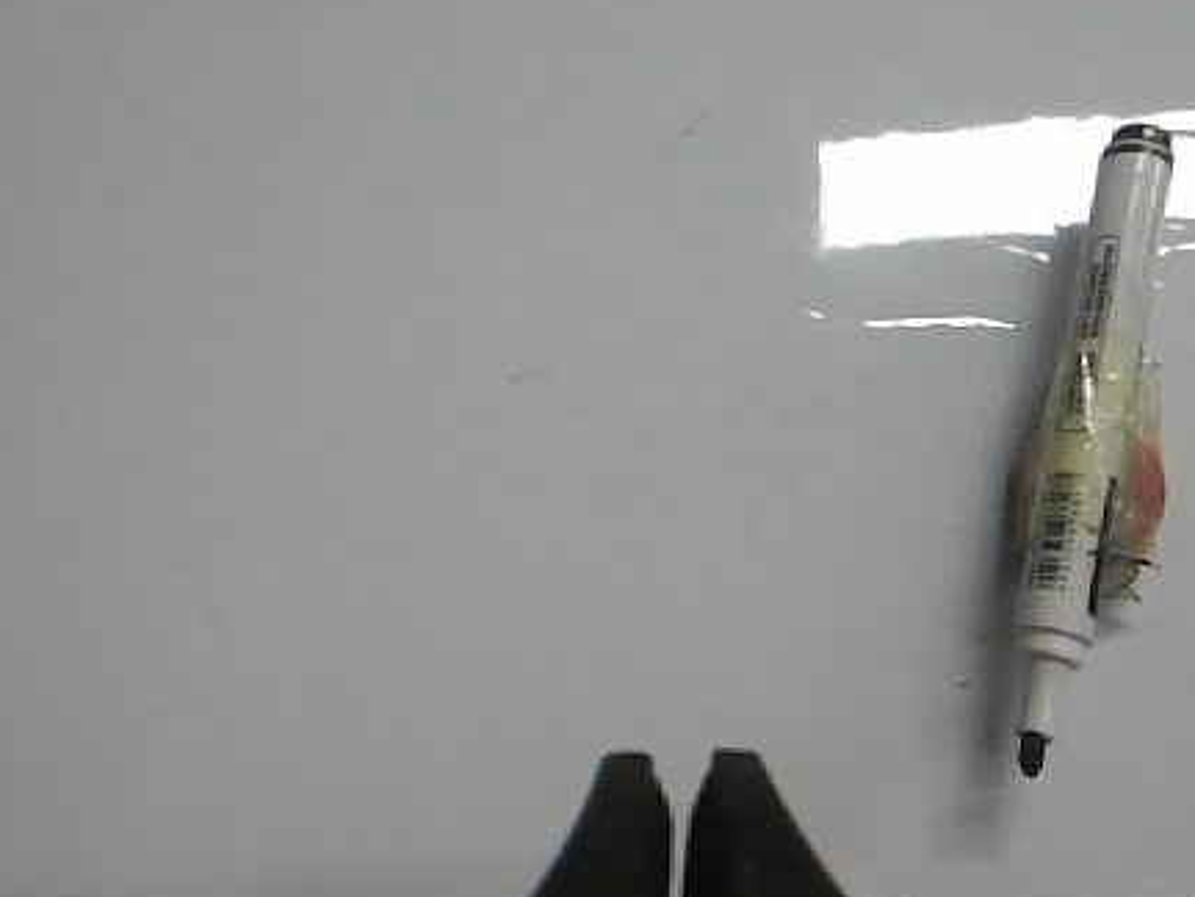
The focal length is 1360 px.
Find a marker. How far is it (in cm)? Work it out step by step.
Location: (1094, 463)
Edge pixels: (1028, 449), (1160, 452)
Apparent size = sqrt((1160 - 1028)^2 + (452 - 449)^2) = 132 px
Physical size ≈ 2.7 cm
Distance from the camera = focal length * physical size / apparent size = 1360 * 2.7 / 132 = 27.8 cm
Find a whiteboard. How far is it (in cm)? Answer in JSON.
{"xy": [421, 330], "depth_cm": 29.8}
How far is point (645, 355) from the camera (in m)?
0.296
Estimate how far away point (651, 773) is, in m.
0.107
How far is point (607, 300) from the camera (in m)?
0.300
